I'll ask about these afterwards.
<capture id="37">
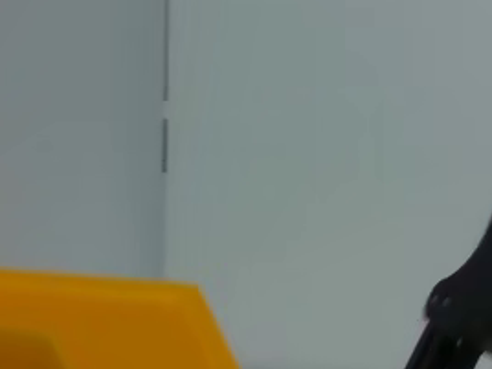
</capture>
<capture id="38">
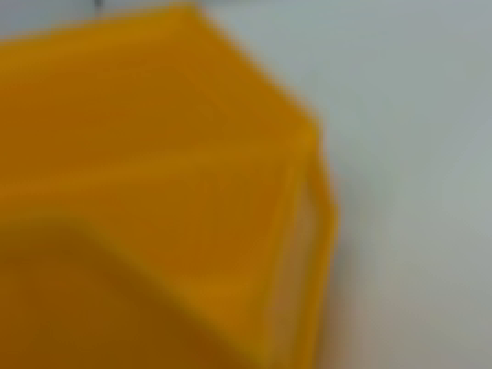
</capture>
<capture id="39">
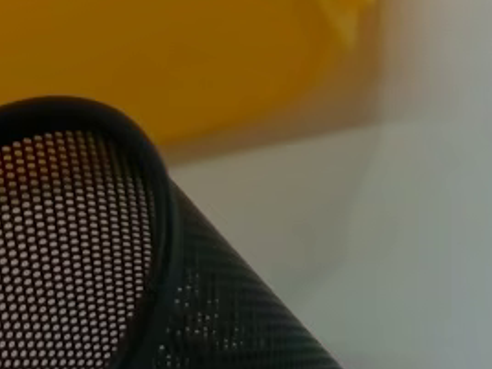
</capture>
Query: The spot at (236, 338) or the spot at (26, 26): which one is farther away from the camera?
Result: spot at (26, 26)
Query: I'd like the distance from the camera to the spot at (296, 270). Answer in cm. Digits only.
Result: 28.8
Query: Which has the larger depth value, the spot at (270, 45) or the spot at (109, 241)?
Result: spot at (270, 45)
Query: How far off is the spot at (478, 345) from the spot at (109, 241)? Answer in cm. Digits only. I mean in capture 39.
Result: 9.0
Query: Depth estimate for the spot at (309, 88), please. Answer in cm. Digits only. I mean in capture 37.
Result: 86.0
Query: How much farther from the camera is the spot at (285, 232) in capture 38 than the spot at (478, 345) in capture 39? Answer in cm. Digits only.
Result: 13.8
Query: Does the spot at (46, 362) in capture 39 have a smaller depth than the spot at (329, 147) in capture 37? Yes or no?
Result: Yes.
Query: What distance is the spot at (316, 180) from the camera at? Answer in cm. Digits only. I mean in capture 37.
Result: 86.3
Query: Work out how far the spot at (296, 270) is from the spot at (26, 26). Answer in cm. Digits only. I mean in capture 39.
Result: 9.4
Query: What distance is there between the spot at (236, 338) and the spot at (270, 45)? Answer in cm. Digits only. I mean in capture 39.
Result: 11.8
